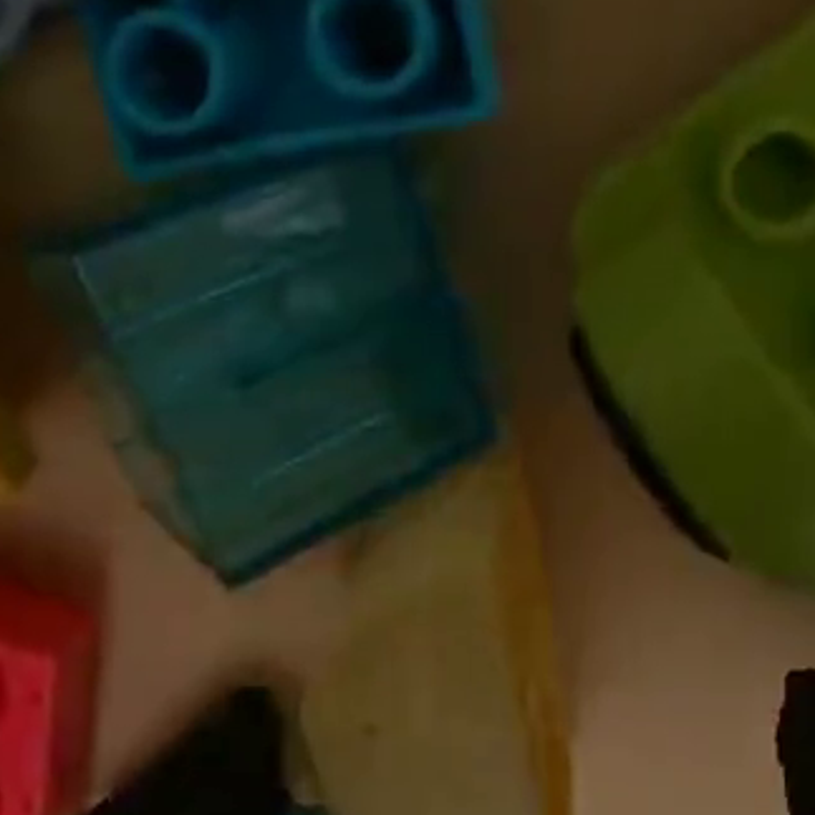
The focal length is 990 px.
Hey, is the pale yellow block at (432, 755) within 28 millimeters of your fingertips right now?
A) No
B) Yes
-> B
